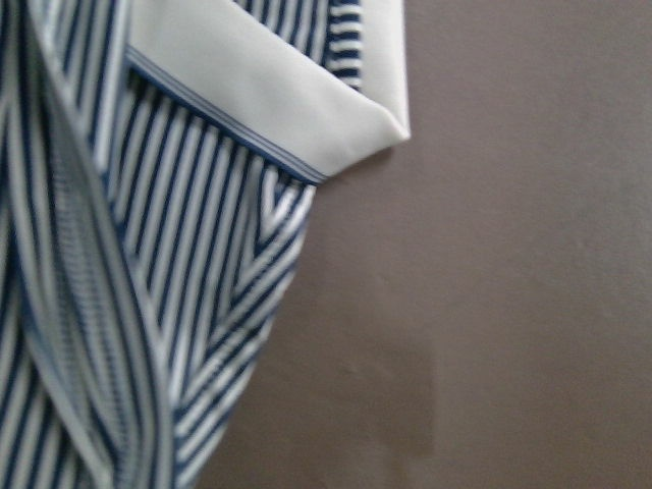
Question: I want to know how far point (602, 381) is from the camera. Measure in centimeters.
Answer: 20 centimeters

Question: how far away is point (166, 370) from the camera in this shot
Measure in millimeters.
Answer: 163 millimeters

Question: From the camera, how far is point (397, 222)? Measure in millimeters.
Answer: 187 millimeters

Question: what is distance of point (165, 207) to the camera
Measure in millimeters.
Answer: 166 millimeters

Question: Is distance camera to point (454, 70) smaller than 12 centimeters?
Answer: no

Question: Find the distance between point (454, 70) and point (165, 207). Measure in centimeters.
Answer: 13 centimeters

